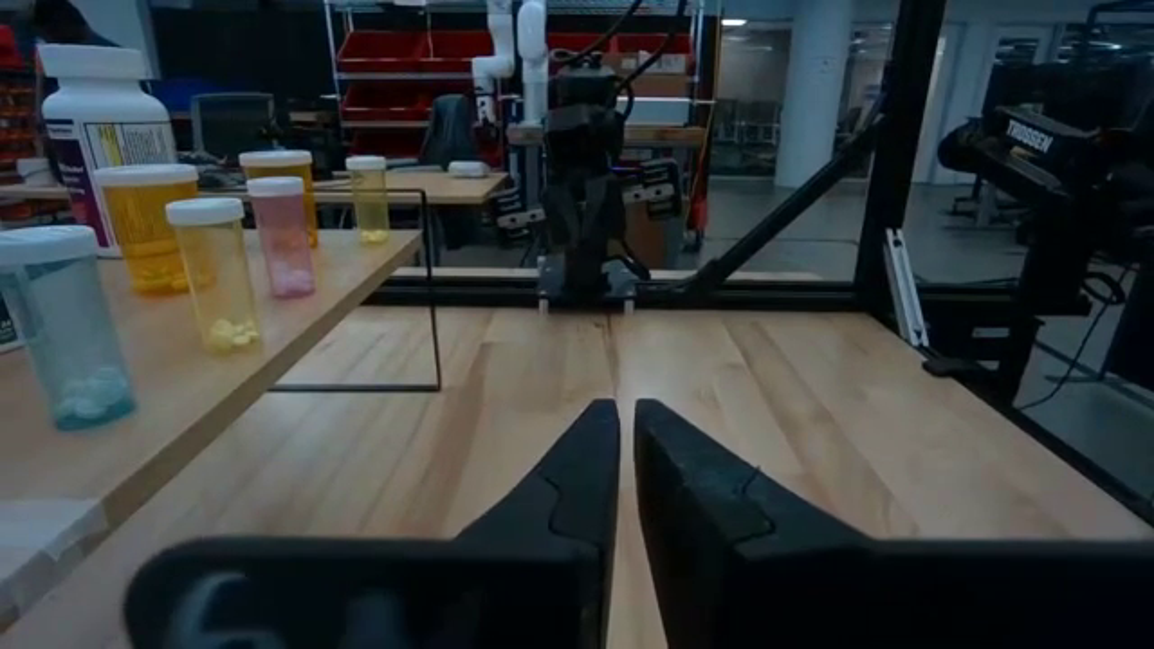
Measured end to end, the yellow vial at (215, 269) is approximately 6.5cm.
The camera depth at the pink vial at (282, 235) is 30.6cm.
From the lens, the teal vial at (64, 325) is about 18.2cm away.
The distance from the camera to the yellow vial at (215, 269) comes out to 23.6cm.
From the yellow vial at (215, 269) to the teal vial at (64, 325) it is 6.1cm.
